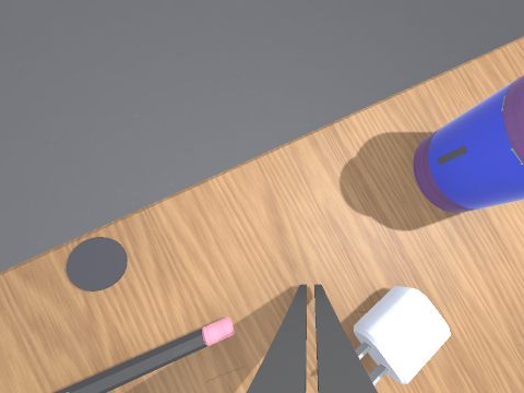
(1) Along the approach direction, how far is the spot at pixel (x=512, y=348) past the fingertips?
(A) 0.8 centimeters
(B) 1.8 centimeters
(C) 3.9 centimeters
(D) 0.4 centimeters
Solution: B
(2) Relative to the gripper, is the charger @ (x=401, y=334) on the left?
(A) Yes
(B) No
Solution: B
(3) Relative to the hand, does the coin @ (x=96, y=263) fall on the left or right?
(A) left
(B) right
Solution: A
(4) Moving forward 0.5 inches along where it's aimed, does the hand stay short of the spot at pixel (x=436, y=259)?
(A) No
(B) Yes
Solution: B
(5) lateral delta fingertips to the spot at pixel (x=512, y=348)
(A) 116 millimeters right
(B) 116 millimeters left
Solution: A
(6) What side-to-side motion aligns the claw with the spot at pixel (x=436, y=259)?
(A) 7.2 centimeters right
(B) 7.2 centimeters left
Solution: A
